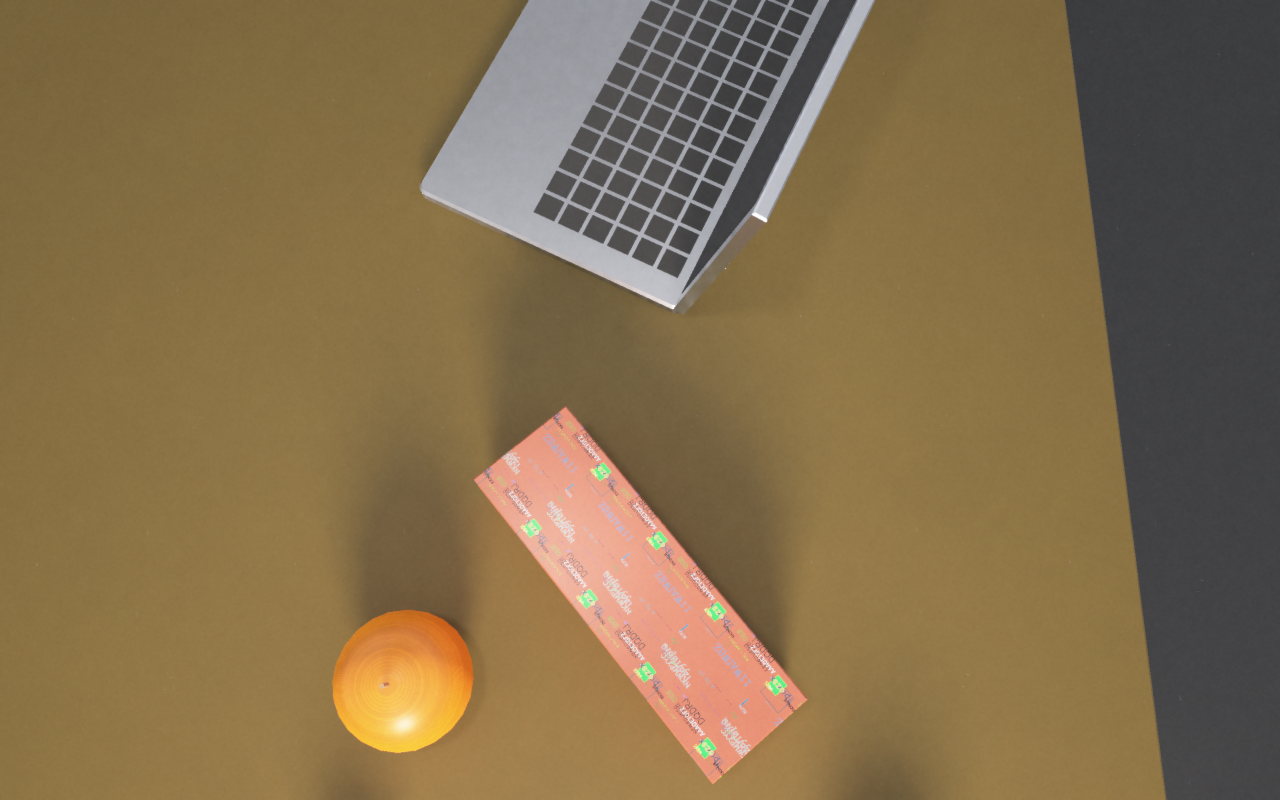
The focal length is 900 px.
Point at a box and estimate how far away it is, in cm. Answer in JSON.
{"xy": [641, 594], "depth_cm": 50.5}
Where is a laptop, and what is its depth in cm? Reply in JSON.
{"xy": [643, 132], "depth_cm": 63.7}
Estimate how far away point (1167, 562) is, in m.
1.462
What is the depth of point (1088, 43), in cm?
168.0
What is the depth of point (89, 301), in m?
0.622
